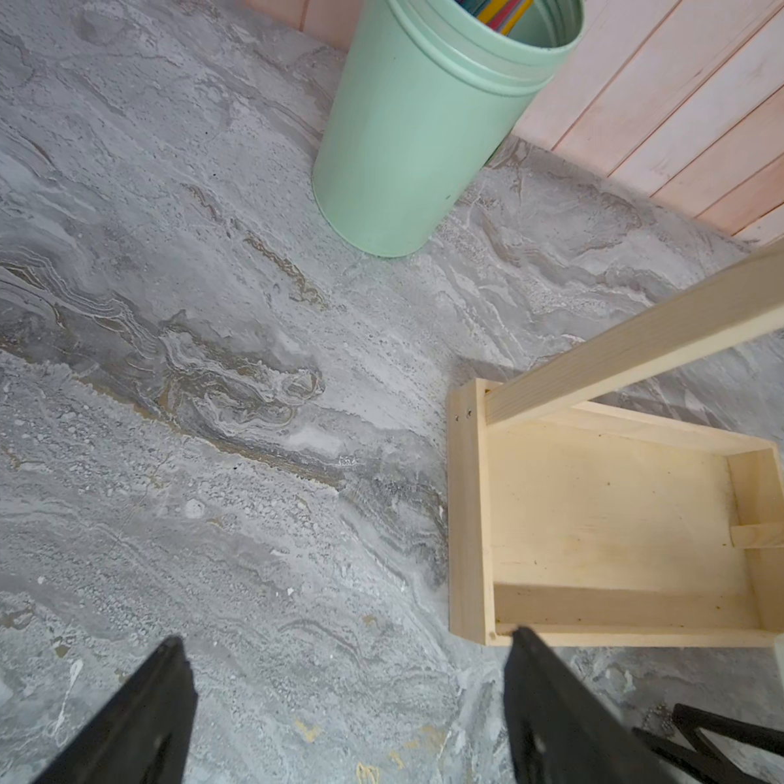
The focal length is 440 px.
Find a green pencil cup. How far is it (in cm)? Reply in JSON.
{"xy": [439, 88], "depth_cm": 20.9}
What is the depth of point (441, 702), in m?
0.26
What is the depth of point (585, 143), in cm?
44.8
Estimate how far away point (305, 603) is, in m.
0.25
